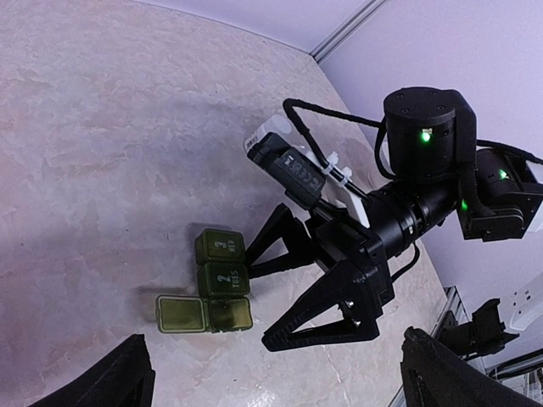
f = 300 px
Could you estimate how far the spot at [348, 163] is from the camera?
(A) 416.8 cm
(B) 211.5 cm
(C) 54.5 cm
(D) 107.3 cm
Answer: C
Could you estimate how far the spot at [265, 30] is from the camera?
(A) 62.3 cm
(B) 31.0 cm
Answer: A
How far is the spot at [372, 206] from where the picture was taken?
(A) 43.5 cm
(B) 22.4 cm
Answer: B
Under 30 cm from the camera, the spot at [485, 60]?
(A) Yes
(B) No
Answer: B
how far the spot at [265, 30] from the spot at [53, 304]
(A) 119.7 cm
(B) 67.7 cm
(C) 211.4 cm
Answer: B
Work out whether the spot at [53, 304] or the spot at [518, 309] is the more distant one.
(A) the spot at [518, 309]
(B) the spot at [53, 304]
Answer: A
